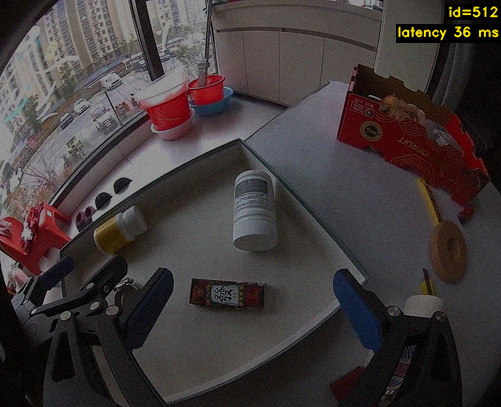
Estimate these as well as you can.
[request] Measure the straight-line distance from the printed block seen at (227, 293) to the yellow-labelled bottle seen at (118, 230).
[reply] 13.4cm
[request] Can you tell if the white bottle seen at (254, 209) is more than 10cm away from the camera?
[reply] Yes
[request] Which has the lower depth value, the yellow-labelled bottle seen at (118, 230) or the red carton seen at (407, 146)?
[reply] The yellow-labelled bottle
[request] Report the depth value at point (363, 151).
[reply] 25.7cm
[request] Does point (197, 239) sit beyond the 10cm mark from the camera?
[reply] Yes
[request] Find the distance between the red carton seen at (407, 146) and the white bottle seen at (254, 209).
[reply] 24.8cm
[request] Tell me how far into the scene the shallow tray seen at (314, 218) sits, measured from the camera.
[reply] 16.7cm
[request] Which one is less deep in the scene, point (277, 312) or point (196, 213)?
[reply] Point (277, 312)
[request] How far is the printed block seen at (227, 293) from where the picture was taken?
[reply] 15.2cm
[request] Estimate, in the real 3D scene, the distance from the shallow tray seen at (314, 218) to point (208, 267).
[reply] 10.9cm
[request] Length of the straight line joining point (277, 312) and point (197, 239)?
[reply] 10.7cm
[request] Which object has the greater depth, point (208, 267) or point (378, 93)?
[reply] Point (378, 93)
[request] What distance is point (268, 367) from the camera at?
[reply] 13.0cm
